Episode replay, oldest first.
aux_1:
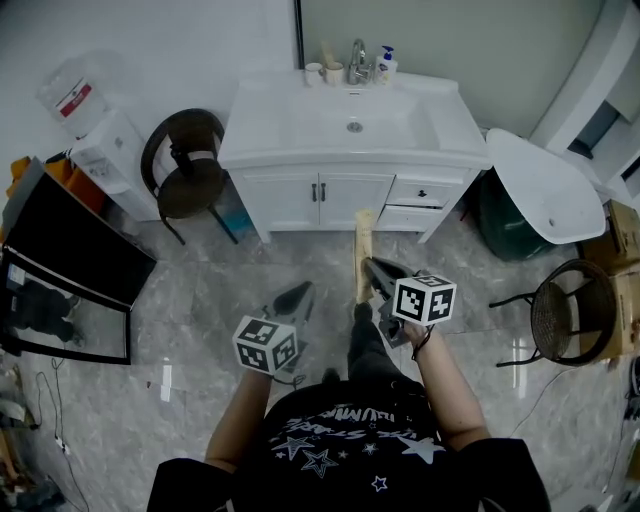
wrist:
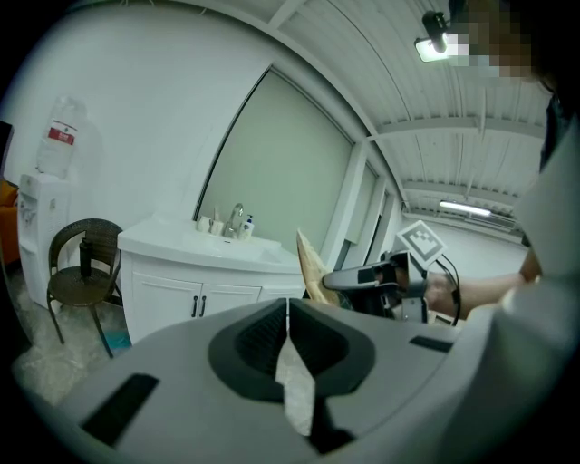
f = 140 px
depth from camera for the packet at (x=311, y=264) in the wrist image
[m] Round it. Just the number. 0.2
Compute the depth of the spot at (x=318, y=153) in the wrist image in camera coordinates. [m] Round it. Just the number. 1.5
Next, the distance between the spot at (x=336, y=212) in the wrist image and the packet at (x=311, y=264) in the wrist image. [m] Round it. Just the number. 1.7
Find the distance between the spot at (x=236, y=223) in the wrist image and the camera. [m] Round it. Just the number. 1.0
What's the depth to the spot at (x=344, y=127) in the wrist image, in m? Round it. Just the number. 1.6
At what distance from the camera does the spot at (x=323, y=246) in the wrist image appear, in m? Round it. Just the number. 1.8
